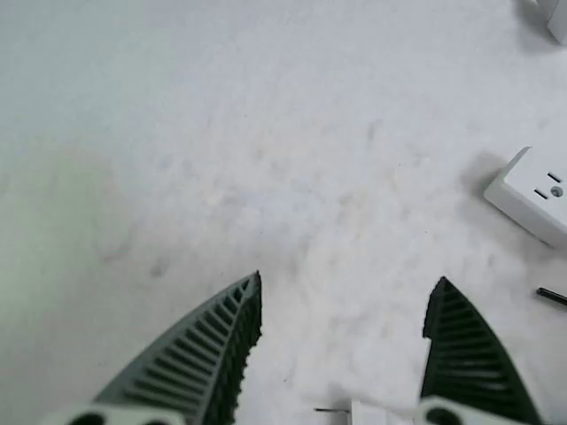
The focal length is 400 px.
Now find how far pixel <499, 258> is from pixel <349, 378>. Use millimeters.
About 87 mm apart.
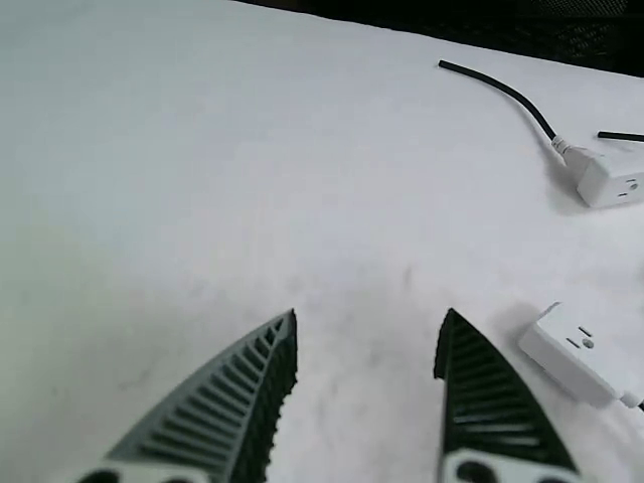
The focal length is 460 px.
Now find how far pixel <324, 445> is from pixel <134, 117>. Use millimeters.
About 227 mm apart.
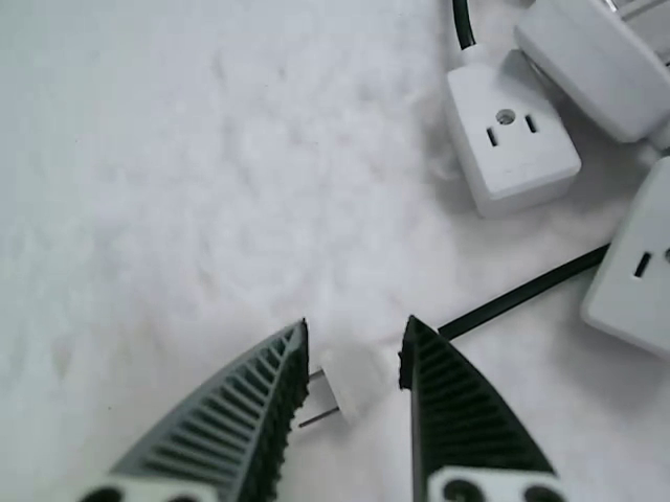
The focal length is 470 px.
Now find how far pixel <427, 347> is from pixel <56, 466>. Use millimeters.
About 136 mm apart.
